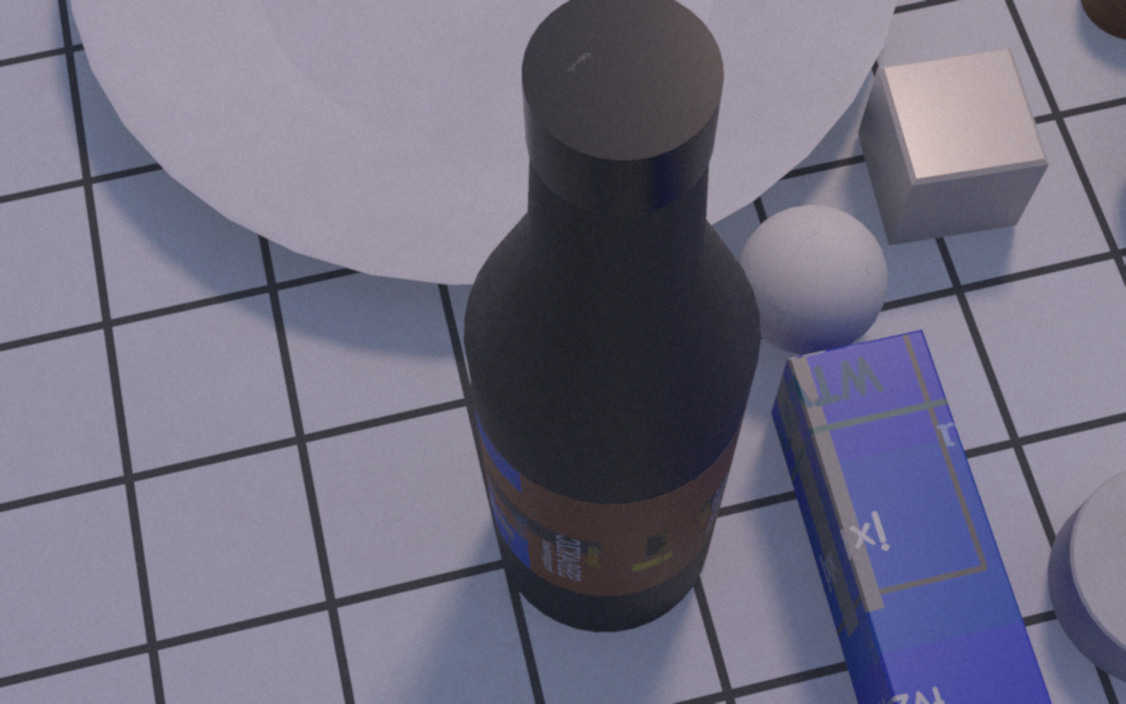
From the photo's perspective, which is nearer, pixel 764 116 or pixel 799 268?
pixel 799 268

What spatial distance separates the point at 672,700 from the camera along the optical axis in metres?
0.429

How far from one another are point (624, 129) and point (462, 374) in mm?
241

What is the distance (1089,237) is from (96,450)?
301 mm

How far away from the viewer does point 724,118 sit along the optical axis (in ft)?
1.592

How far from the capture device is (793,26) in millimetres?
497

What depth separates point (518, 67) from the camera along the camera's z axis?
50.3 centimetres

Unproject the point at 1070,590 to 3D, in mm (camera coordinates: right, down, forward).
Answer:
(134, 63, 421)

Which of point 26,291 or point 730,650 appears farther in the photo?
point 26,291

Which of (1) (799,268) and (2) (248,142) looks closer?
(1) (799,268)

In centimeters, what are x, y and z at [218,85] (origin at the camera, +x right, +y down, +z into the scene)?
(-10.7, -8.2, 49.3)

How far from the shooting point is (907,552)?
0.401 m

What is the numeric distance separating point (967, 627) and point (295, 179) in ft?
0.758

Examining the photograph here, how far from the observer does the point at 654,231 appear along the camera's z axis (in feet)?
0.830

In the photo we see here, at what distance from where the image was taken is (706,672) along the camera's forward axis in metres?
0.432

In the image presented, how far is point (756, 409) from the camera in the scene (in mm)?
461

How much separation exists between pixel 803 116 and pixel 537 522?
0.178m
